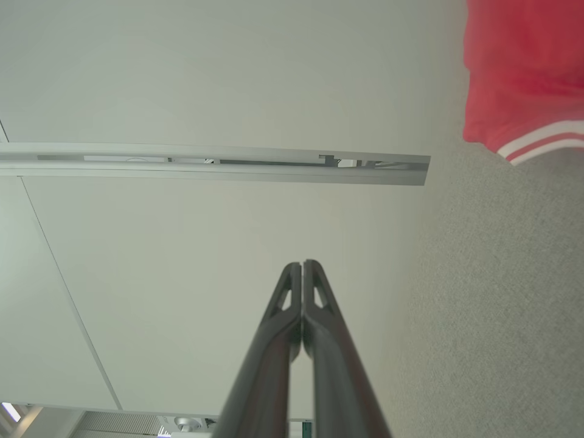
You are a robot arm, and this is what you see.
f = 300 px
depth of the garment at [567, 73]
0.118 meters

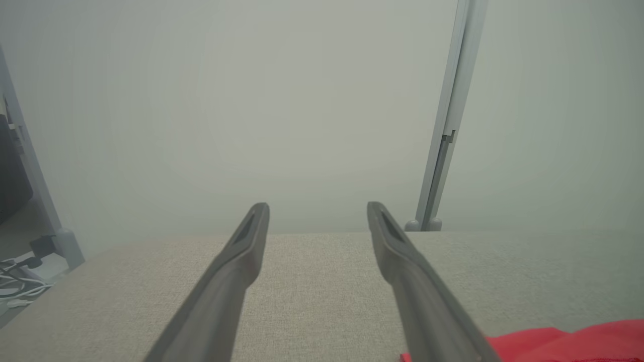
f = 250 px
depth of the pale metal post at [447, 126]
0.653 meters

